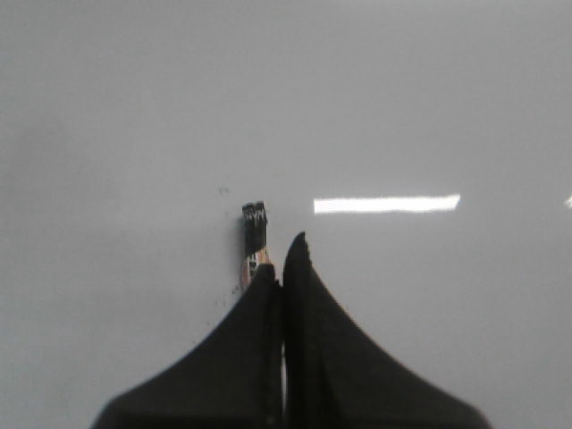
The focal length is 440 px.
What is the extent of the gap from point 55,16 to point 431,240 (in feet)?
1.323

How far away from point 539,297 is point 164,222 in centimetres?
34.4

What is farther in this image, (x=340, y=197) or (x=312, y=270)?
(x=340, y=197)

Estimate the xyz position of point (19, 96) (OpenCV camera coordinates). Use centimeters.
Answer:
(-24.6, -9.0, 40.6)

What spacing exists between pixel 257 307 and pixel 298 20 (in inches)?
14.43

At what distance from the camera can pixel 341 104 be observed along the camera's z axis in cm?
40.6

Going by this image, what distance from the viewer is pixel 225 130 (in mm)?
404

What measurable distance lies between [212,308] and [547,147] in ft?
1.110

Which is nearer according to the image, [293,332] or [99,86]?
[293,332]

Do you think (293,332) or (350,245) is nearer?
(293,332)

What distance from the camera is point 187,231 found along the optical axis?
0.399m

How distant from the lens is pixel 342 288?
397mm

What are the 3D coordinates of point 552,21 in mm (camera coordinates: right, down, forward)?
(249, -162, 413)

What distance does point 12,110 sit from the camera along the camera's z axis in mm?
405

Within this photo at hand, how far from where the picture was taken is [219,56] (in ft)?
1.342

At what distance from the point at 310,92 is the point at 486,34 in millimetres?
173

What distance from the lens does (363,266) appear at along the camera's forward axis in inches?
15.65

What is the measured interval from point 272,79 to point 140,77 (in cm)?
12.1

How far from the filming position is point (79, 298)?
395mm

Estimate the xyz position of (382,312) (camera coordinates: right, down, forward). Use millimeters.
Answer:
(86, 106, 395)

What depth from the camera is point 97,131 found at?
15.90 inches
